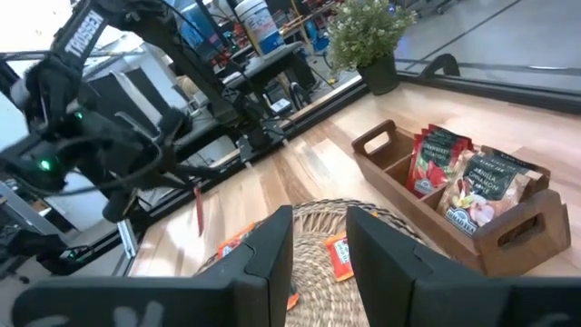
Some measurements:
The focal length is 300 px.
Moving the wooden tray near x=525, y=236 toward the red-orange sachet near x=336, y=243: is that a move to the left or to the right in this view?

left

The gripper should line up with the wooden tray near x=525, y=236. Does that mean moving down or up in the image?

down

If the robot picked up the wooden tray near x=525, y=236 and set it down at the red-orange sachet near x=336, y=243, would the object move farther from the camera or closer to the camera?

farther

